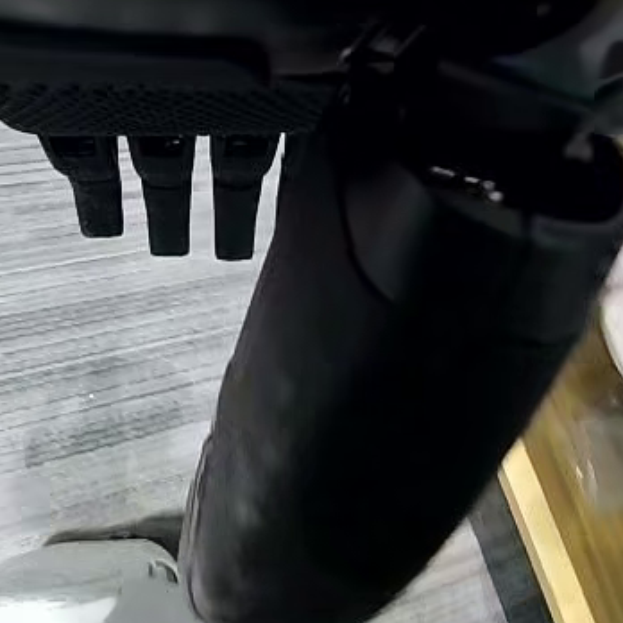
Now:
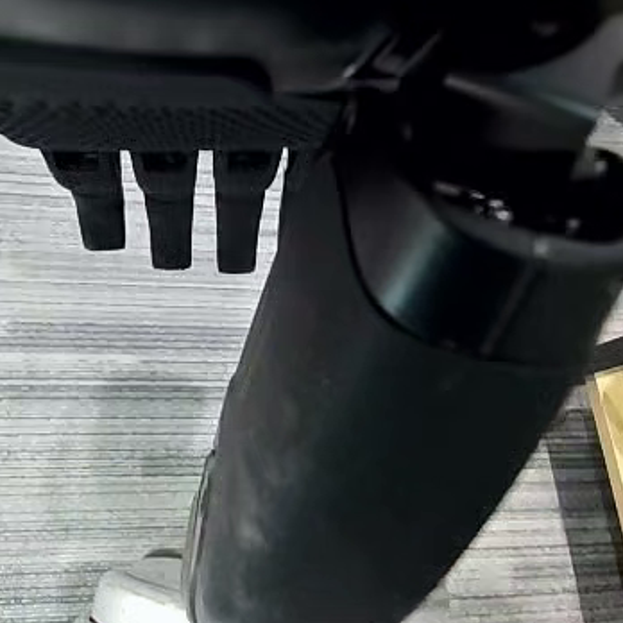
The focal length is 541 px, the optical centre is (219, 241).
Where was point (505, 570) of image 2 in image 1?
hidden
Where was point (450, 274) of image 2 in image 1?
on the gripper
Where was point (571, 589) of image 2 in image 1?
hidden
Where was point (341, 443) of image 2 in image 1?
on the gripper
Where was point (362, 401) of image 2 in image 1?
on the gripper
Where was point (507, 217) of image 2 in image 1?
on the gripper
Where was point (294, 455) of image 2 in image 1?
on the gripper
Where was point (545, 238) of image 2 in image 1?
on the gripper
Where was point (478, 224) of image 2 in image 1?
on the gripper
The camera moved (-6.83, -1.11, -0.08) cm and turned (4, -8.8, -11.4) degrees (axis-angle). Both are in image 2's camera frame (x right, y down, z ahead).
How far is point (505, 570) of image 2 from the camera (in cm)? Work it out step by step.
Same point in image 1: hidden, so can't triangulate
Depth: about 52.7 cm
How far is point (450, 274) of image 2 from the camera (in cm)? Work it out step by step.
Same point in image 1: it moves with the camera, so can't triangulate
Depth: about 4.4 cm
